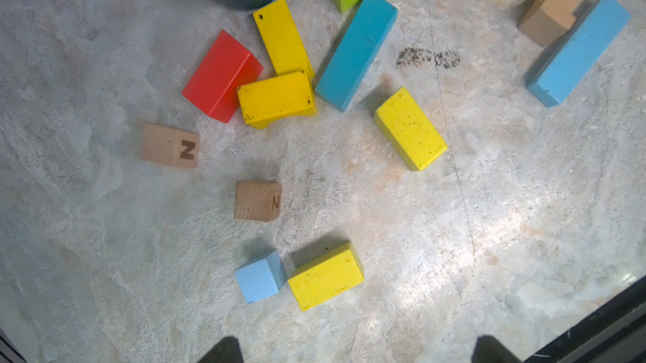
Sideways distance, fingertips to the small yellow block at x=275, y=98? (Unit: m) left: 0.065 metres
how far do the fingers have to go forward to get to the small yellow block at x=275, y=98
(Unit: m) around 0.154 metres
Should the TCP slide left or right to align with the red block at x=229, y=67? left
